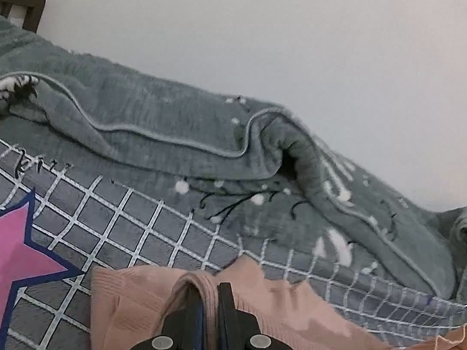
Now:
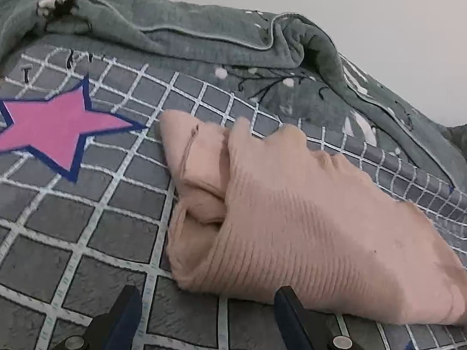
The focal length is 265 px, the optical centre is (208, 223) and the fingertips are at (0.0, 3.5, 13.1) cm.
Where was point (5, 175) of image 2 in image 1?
out of view
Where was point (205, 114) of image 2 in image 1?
[154, 246]
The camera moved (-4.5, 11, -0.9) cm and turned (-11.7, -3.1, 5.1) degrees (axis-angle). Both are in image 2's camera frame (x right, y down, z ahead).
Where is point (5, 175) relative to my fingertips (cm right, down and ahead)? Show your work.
Same point in image 1: out of view, so can't triangulate
Depth by eye ≈ 15.1 cm
Right of the camera ≈ -14.9 cm
Down from the camera ≈ -3.5 cm
Offset = (right, down, depth) - fingertips = (-14.9, -3.5, 15.1) - (0.0, 3.5, 13.1) = (-14.9, -7.0, 2.0) cm
Between the fingers? no
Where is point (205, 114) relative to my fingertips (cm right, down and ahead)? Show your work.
Same point in image 1: (154, 246)
Lens distortion: too large to triangulate
Depth by eye ≈ 32.8 cm
Right of the camera ≈ -0.3 cm
Down from the camera ≈ -14.4 cm
Offset = (right, down, depth) - fingertips = (-0.3, -14.4, 32.8) - (0.0, 3.5, 13.1) = (-0.3, -17.9, 19.7) cm
Between the fingers? no
